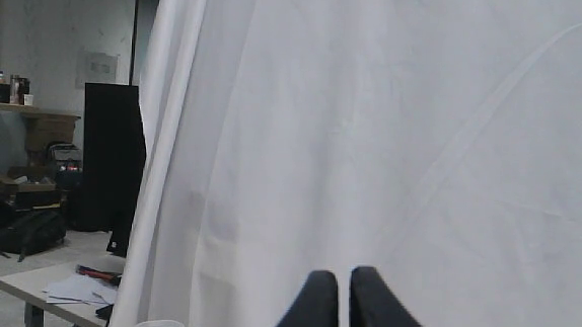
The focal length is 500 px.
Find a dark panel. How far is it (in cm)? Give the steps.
Location: (112, 158)
Edge pixels: (99, 229), (121, 85)
Apparent span = sqrt((121 - 99)**2 + (229 - 85)**2) = 146 px
Physical span ~ 37.3 cm
Distance from the camera = focal length * physical span / apparent span = 500 * 37.3 / 146 = 127.7 cm
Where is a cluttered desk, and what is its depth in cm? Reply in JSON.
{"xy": [46, 292], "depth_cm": 124.8}
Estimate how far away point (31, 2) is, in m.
4.348
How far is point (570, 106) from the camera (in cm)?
64.7
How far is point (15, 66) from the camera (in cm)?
432.9
